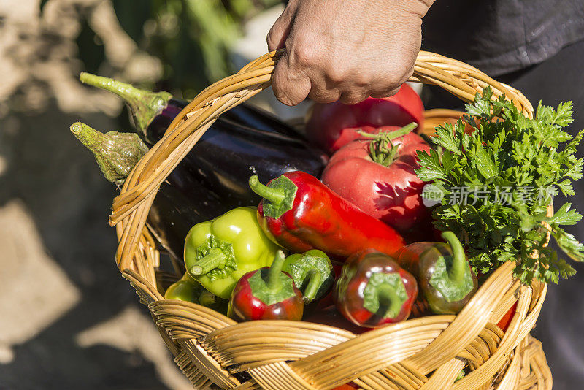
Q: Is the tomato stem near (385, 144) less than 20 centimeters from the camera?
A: no
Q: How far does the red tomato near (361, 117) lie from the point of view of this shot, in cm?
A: approx. 54.0 centimeters
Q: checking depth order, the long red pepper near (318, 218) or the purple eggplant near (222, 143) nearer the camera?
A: the long red pepper
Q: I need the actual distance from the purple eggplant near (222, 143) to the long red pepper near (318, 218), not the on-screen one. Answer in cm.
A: approx. 12.0 centimeters
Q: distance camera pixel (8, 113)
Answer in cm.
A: approx. 73.5 centimeters
